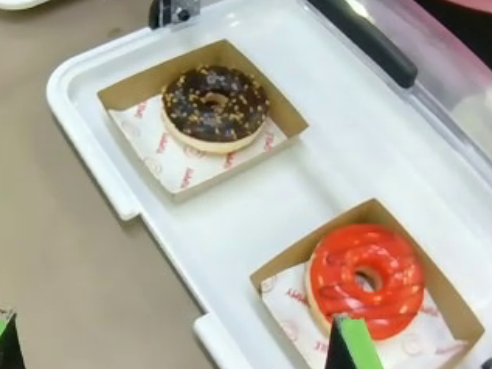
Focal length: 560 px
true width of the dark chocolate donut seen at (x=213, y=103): 9.2 centimetres
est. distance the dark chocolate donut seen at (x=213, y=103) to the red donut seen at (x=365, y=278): 20.0 centimetres
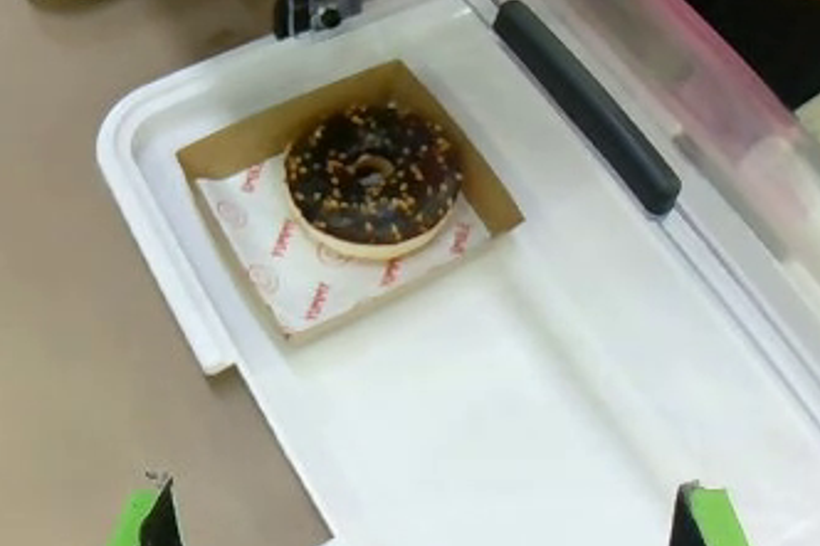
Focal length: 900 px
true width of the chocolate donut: 9.3 centimetres
